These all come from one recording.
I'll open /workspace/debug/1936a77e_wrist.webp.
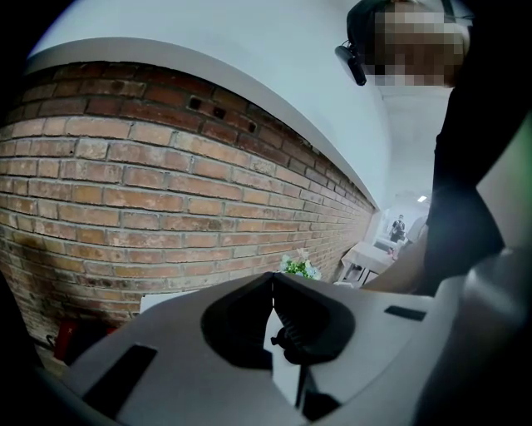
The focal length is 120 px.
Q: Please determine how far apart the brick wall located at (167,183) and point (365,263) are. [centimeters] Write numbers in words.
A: one hundred eighty-eight centimetres
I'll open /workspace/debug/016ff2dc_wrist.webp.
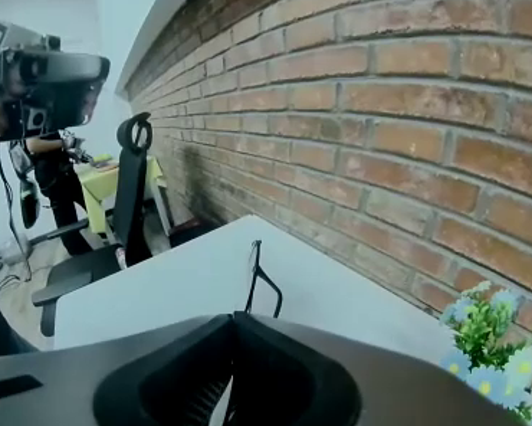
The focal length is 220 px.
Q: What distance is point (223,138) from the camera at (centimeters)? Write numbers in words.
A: sixty-nine centimetres
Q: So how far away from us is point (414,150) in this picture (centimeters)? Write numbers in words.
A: twenty-nine centimetres
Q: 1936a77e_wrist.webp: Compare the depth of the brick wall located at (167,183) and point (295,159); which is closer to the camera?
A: the brick wall located at (167,183)
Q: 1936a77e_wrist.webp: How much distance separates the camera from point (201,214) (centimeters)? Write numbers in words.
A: thirty-seven centimetres
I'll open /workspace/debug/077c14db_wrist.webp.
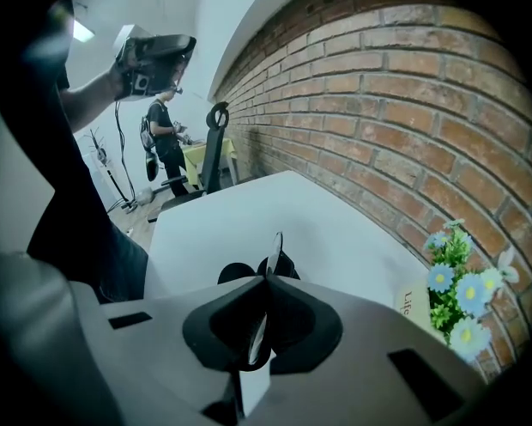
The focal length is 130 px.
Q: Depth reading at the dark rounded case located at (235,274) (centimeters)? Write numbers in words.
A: twenty-one centimetres
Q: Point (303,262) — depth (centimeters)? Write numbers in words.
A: twenty-five centimetres
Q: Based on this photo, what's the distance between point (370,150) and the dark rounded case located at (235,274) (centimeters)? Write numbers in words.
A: forty-one centimetres
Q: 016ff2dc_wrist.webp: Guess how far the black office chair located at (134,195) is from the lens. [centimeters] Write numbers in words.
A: sixty-eight centimetres
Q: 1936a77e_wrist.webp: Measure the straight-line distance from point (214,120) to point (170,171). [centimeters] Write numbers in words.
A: twenty centimetres
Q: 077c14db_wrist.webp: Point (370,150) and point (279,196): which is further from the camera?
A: point (279,196)
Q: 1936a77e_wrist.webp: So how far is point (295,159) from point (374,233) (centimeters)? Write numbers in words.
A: two hundred eighty-four centimetres
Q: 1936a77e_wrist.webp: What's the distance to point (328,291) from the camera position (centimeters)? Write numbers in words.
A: seven centimetres
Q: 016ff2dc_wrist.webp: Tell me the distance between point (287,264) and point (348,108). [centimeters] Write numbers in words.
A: thirty-four centimetres
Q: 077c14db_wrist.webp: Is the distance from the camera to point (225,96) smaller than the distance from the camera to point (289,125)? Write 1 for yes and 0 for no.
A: 0
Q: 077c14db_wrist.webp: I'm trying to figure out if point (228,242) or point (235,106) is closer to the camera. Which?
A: point (228,242)
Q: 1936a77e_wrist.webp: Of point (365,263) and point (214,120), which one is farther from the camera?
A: point (365,263)
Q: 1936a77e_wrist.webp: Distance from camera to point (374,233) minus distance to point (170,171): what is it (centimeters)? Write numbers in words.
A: one hundred ninety-two centimetres
